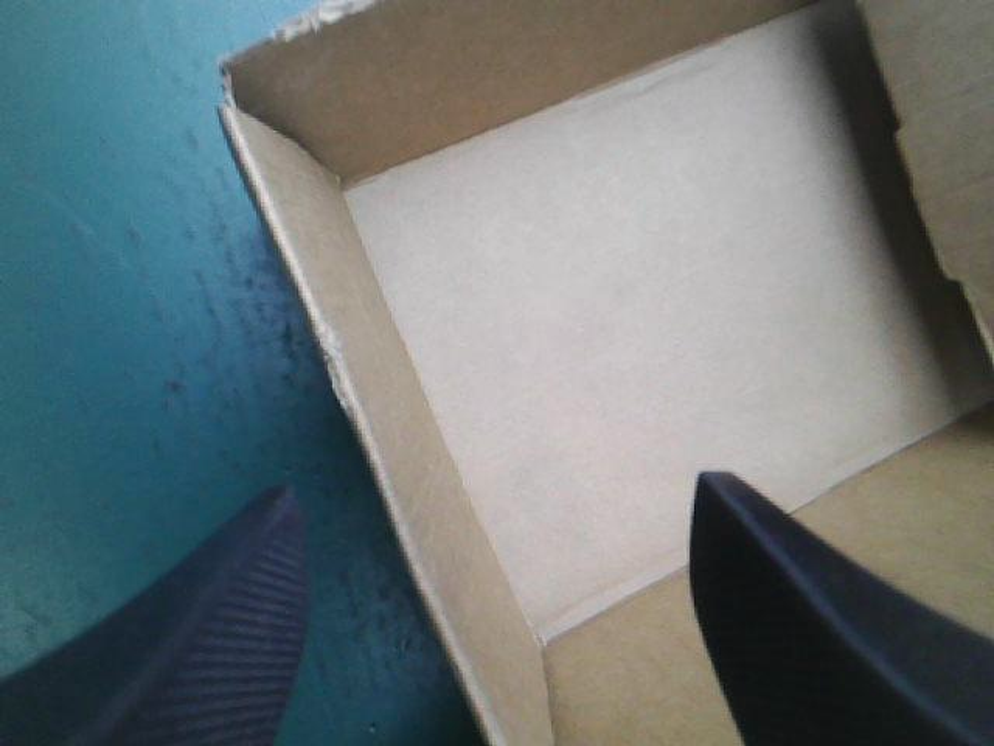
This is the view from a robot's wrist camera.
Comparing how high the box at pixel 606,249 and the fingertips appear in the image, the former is higher.
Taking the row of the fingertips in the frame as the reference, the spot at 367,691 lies below it.
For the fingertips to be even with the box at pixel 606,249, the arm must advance 7.4 inches.
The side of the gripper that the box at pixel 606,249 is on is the right.
